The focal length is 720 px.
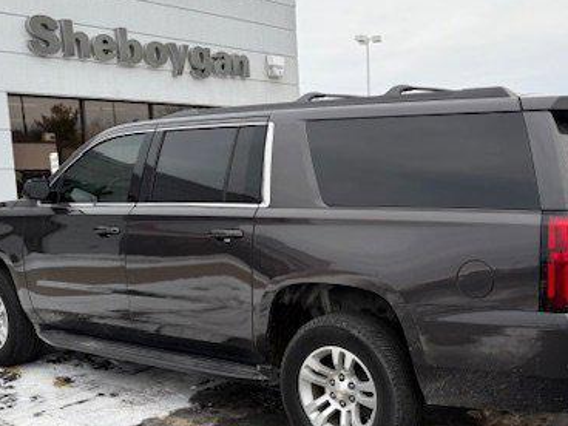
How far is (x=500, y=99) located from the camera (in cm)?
341

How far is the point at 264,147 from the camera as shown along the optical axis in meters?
4.28

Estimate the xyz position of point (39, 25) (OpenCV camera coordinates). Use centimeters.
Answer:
(-466, -358, 1473)

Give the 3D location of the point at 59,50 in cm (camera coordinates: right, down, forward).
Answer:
(-440, -320, 1510)

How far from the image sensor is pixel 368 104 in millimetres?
3913

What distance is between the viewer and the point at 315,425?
385 cm

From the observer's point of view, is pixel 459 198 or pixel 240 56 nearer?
pixel 459 198

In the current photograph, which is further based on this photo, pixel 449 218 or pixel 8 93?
pixel 8 93

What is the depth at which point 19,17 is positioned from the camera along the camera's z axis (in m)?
14.6

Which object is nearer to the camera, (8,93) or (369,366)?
(369,366)

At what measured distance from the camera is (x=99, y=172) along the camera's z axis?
5.27 metres

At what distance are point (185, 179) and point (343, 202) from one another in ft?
4.14

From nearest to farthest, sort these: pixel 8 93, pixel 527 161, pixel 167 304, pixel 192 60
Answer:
pixel 527 161 → pixel 167 304 → pixel 8 93 → pixel 192 60

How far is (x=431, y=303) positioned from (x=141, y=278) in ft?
6.93

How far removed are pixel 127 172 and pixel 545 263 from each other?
3.00 meters

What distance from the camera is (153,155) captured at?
493 cm

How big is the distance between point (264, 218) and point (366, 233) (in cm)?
70

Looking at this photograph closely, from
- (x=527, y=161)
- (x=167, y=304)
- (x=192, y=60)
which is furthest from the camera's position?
(x=192, y=60)

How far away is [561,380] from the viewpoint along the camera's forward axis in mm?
3079

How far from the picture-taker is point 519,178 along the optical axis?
3.25 m

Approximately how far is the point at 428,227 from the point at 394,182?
360 mm

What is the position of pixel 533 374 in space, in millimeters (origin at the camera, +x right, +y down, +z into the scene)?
(1133, 732, 3141)

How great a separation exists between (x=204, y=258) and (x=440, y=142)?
1606 mm
